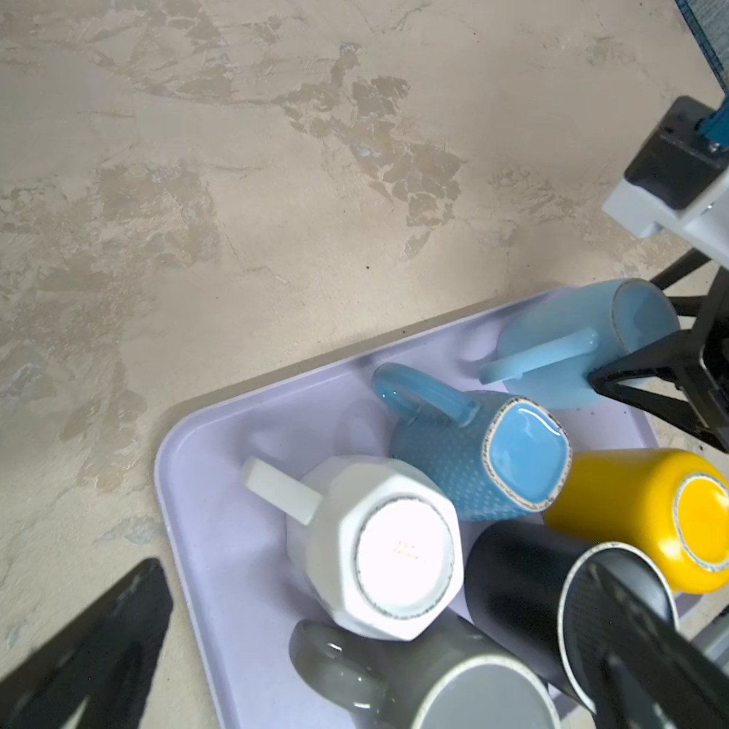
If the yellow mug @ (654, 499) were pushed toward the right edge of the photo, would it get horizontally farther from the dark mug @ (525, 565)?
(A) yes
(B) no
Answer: A
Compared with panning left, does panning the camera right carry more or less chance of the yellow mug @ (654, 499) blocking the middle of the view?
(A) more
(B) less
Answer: A
